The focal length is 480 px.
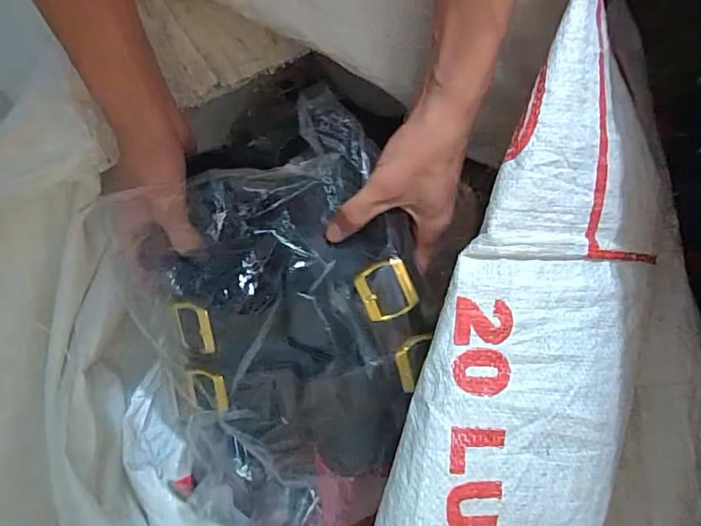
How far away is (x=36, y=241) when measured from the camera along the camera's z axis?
0.39 meters

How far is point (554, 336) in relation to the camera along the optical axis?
0.28 metres

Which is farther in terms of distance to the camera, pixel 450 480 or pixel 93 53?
pixel 93 53

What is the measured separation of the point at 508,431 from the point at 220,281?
8.12 inches

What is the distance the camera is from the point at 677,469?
0.34m

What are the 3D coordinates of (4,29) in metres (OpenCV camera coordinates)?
(-0.490, -0.331, 0.680)

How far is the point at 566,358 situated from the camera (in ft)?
0.92

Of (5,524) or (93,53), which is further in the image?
(5,524)

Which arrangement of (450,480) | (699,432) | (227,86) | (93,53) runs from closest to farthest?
1. (450,480)
2. (93,53)
3. (699,432)
4. (227,86)

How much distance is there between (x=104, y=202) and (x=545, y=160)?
28.2 centimetres

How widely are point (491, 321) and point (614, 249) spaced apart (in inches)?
3.50

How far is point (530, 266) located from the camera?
0.28 metres

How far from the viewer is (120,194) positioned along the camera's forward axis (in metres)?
0.33

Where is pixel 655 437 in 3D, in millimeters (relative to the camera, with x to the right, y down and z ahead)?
(225, 128, 349)

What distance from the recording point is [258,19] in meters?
0.36

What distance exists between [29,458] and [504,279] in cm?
47.2

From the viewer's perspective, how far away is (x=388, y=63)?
14.51 inches

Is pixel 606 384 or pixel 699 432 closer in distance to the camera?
pixel 606 384

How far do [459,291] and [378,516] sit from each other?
0.15 meters

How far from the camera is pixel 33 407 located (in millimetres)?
459

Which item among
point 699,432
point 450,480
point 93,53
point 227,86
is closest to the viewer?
point 450,480

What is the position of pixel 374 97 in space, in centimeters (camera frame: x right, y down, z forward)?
(2.2, -15.6, 45.2)
